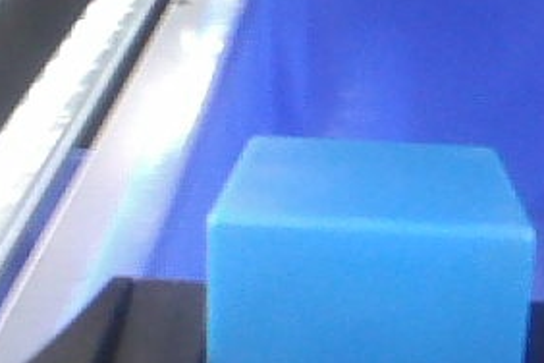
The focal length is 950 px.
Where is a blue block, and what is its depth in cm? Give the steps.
Pixel: (371, 275)
Edge pixels: (210, 317), (524, 332)
Size in the image = √((524 − 210)² + (332 − 317)²) = 314 px
Physical size ≈ 3.3 cm
Distance from the camera = focal length × physical size ÷ size in the image = 950 × 3.3 ÷ 314 = 10.0 cm
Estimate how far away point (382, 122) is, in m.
0.602
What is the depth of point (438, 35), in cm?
57.1
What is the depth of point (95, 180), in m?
0.478
